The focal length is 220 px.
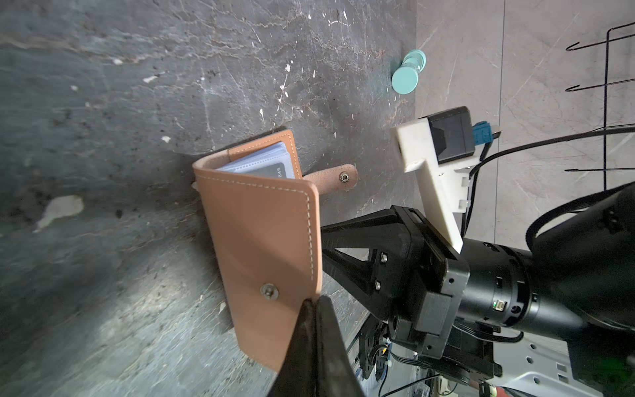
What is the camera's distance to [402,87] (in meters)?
0.400

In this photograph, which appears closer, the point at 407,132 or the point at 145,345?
the point at 145,345

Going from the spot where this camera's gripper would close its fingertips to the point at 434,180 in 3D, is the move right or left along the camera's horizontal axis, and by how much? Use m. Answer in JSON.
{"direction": "right", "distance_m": 0.078}

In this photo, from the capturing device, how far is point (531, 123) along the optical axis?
499 millimetres

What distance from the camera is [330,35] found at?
230 millimetres

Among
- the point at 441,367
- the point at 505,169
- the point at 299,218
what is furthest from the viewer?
the point at 505,169

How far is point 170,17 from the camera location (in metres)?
0.110

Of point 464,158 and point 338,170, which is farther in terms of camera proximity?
point 338,170

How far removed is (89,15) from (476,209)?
705mm

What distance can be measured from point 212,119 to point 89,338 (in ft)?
0.347

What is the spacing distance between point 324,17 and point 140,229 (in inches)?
9.07

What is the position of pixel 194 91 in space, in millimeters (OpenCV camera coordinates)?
(-67, -49, 120)

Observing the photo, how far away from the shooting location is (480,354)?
11.30 inches

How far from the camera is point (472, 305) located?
157 millimetres

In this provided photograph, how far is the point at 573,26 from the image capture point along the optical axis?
449 millimetres

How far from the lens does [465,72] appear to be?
0.557 meters

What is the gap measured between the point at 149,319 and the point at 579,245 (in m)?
0.228

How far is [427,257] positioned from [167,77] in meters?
0.183

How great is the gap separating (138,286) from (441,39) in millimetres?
743

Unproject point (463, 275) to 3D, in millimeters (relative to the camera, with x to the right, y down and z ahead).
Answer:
(83, 46, 126)

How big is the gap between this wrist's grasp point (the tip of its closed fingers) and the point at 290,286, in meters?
0.016

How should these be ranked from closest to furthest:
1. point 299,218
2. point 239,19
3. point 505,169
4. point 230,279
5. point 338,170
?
point 299,218 < point 230,279 < point 239,19 < point 338,170 < point 505,169

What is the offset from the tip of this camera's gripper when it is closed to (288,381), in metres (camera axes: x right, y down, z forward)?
(-0.007, -0.004, -0.037)

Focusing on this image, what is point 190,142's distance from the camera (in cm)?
11.9

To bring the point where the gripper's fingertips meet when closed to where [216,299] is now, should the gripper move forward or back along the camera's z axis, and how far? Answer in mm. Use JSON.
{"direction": "forward", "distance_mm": 38}

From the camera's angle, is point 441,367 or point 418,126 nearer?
point 418,126

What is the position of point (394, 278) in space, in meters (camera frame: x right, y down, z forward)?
(0.056, 0.060, 0.160)
